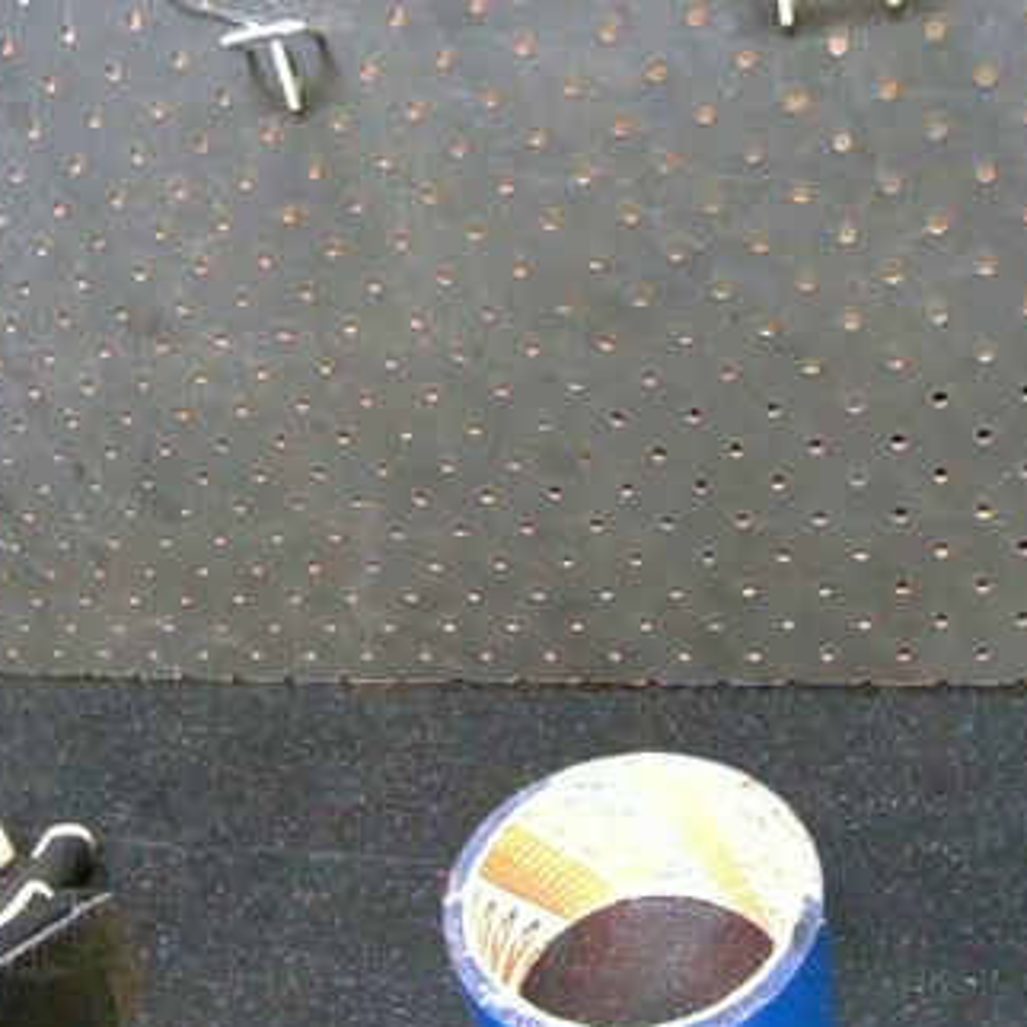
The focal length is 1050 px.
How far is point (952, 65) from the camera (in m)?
0.277
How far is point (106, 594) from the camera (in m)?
0.441
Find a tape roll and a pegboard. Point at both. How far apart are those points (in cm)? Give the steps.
Tape roll: at (633, 894), depth: about 30.4 cm
Pegboard: at (980, 339), depth: about 30.8 cm
Gap in the image plane: about 19.2 cm
Depth gap = 30.8 - 30.4 = 0.4 cm
Total distance = sqrt(gap in the image plane^2 + depth gap^2) = sqrt(19.2^2 + 0.4^2) = 19.2 cm
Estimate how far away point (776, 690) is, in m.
0.380
